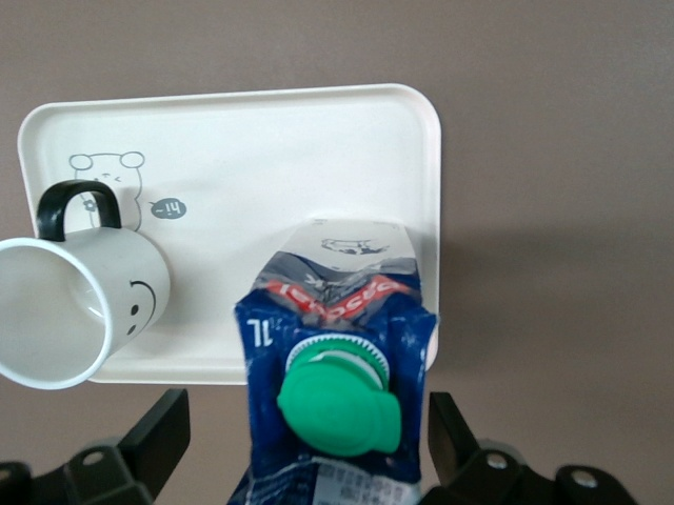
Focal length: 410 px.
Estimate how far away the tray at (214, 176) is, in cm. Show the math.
True span: about 22.5 cm
Opposite edges: (226, 94), (243, 383)
Apparent span = sqrt((243 - 226)^2 + (383 - 94)^2) = 289 px
Depth = focal length * true span / apparent span = 410 * 22.5 / 289 = 31.9 cm
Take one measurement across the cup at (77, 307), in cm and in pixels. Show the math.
True span: about 8.6 cm
Opposite edges: (19, 238), (114, 350)
Apparent span = sqrt((114 - 19)^2 + (350 - 238)^2) = 147 px
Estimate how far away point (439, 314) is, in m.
0.314
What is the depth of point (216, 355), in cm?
33.5
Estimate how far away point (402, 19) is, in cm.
27.5
